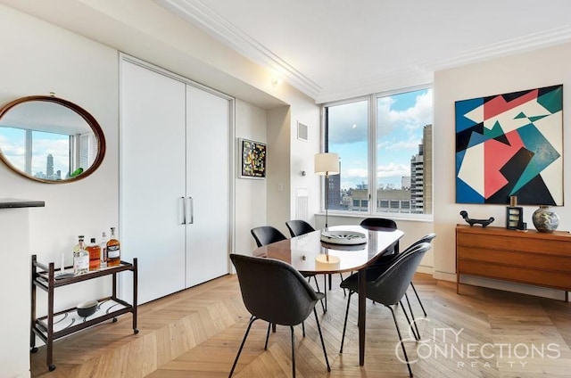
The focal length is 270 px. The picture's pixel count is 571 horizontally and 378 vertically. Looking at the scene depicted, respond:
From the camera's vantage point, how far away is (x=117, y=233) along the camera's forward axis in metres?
2.54

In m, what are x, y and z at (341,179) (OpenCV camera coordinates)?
(0.96, -0.16, 4.73)

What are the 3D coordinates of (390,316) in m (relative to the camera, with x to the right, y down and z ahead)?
(0.97, 1.19, 2.55)

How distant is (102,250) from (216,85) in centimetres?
221

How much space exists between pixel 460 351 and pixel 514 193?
6.71ft

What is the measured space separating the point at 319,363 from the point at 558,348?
1.83m

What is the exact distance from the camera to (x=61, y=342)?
2111 mm

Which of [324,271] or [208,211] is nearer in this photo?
[324,271]

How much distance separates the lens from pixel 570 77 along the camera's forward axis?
2.89 m

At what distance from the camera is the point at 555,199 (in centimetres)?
292

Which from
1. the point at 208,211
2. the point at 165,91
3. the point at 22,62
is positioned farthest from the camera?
the point at 208,211

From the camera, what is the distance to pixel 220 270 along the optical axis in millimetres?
3729

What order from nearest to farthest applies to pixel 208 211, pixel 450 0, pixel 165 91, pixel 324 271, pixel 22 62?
1. pixel 324 271
2. pixel 22 62
3. pixel 450 0
4. pixel 165 91
5. pixel 208 211

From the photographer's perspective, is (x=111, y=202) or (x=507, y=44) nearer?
(x=111, y=202)

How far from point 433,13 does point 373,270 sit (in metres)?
2.45

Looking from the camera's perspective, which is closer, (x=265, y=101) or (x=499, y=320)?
(x=499, y=320)

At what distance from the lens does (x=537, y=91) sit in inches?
118

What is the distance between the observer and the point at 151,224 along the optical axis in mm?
2854

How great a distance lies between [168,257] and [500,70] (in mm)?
4378

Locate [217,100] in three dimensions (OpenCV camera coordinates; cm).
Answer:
(-89, -116, 360)

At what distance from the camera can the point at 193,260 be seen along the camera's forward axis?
333 cm

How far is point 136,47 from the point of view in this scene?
2477 mm

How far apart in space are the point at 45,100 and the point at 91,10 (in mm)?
748
